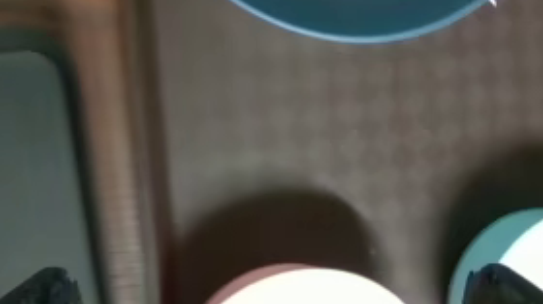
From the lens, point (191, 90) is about 29.6 centimeters away.
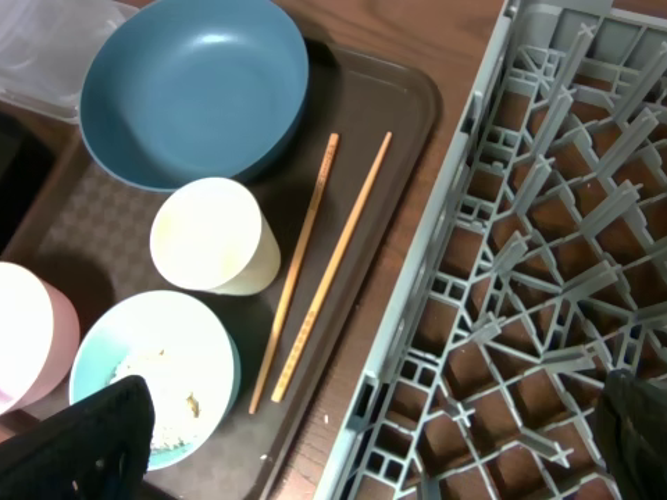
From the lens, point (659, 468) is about 7.8 centimeters away.
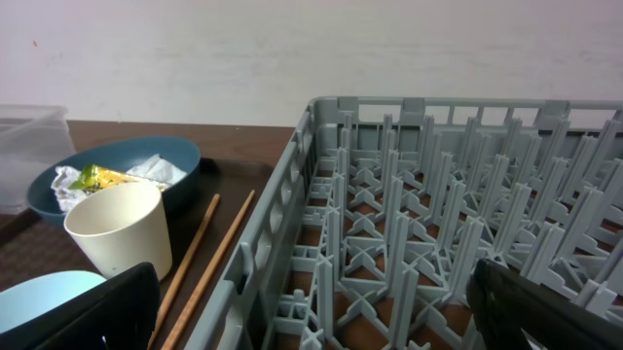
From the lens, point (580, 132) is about 43.4 centimeters away.
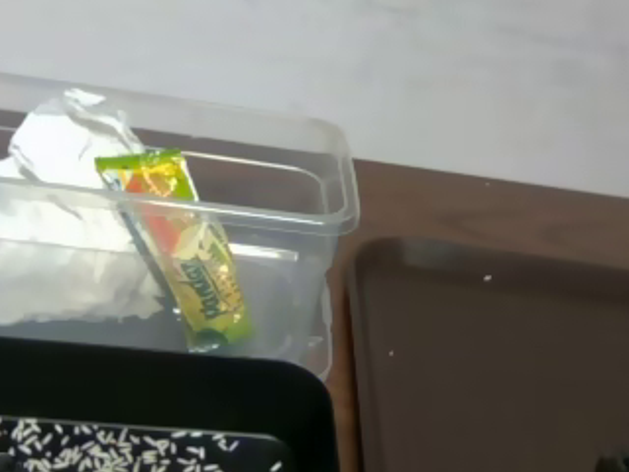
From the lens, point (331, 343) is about 36.7 centimeters away.
